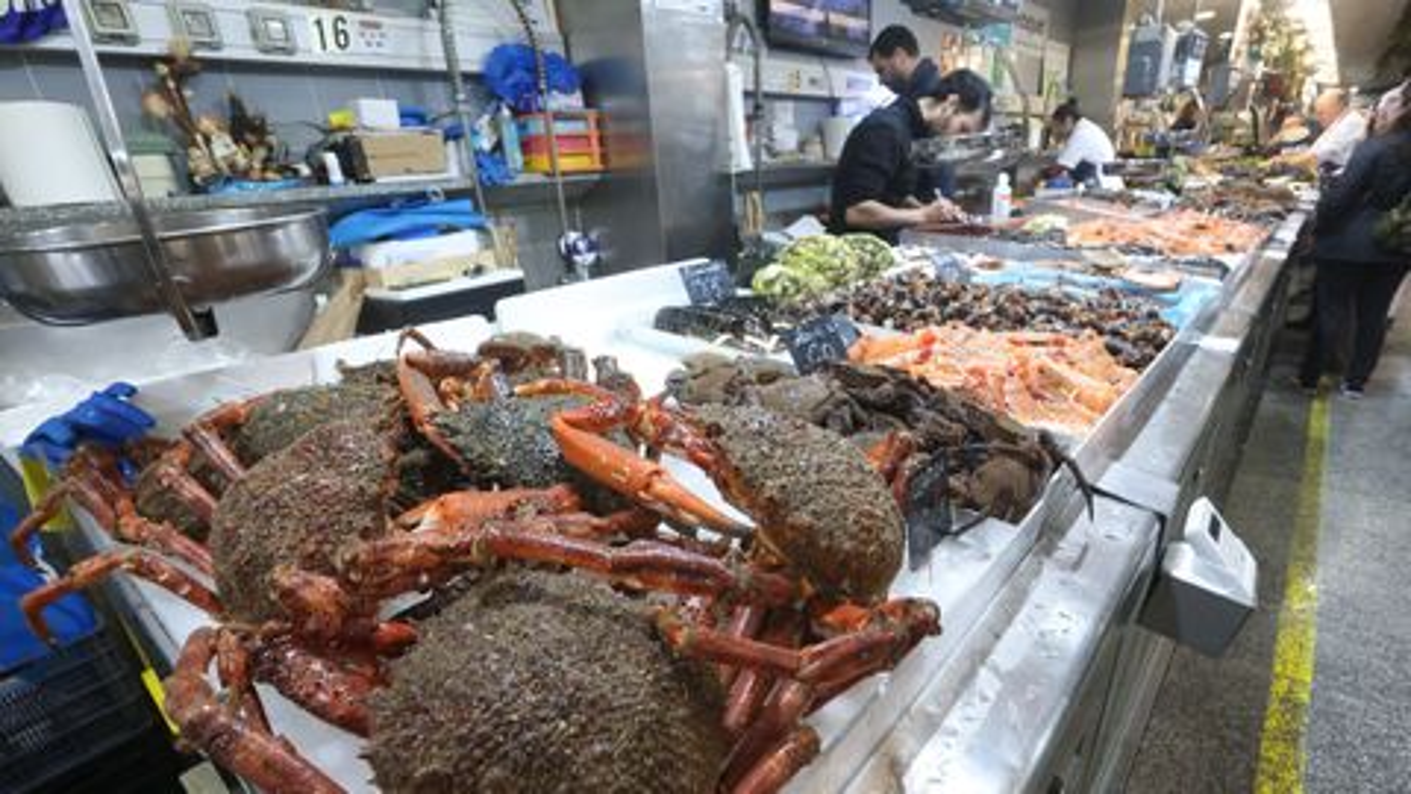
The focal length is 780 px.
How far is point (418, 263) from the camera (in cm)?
177.1
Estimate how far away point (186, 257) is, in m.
0.69
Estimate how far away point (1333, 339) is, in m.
2.46
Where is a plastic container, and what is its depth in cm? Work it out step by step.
Pixel: (568, 142)
Edges: (521, 142), (601, 142)
Apparent size = 601 - 521 = 80 px
Physical size ~ 22.6 cm
Depth = focal length * physical size / apparent size = 780 * 22.6 / 80 = 220.3 cm
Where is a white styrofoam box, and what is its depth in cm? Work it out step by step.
Pixel: (418, 248)
Edges: (357, 257), (483, 242)
Apparent size = sqrt((483 - 357)**2 + (257 - 242)**2) = 127 px
Physical size ~ 28.3 cm
Depth = focal length * physical size / apparent size = 780 * 28.3 / 127 = 173.8 cm
